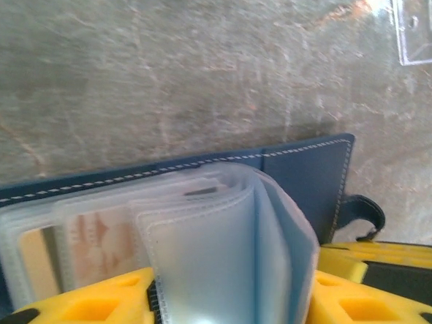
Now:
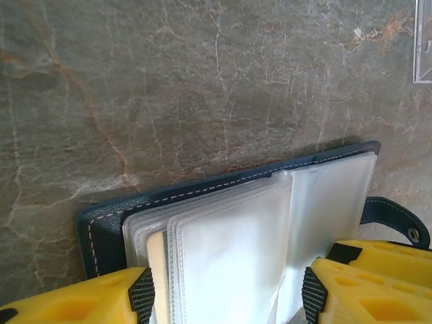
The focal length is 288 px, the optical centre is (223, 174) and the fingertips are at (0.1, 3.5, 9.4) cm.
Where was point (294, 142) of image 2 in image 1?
[253, 134]
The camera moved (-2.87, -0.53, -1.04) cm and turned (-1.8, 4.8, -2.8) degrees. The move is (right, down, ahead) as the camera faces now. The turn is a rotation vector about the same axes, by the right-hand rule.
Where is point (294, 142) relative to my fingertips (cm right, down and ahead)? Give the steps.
In image 1: (253, 134)
Lens distortion: small
Without the rotation = (253, 134) rotated by (1.8, -4.8, 2.8) degrees = (231, 126)
Parallax in x = 231 − 294 = -63 px
Pixels from centre = 231 − 223 = 8 px
Depth = (focal length × move right − pixels from centre × move ahead) ÷ parallax = (288 × (-2.87) − 8 × (-1.04)) ÷ (-63) = (-826.56 − (-8.32)) ÷ (-63) = -818.24 ÷ (-63) = 13.0 cm
Right of the camera = (x − centre x) × depth ÷ focal length = (294 − 223) × 13.0 ÷ 288 = 3.2 cm
Down from the camera = (y − centre y) × depth ÷ focal length = (142 − 174) × 13.0 ÷ 288 = -1.4 cm
From the fingertips = (right, down, depth) − fingertips = (3.2, -1.4, 13.0) − (0.1, 3.5, 9.4) = (3.1, -4.9, 3.6) cm
If I closed now, would that point be between the fingertips? no
